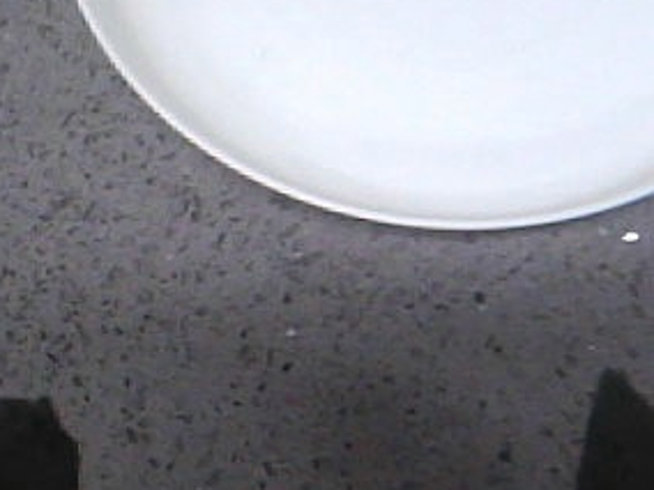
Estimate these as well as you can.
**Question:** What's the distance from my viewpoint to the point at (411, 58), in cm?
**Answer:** It's 26.3 cm away.

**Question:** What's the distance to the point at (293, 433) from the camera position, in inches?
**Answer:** Roughly 9.2 in from the viewpoint.

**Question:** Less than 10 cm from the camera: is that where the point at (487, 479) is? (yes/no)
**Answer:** no

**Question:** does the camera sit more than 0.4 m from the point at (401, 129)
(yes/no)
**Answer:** no

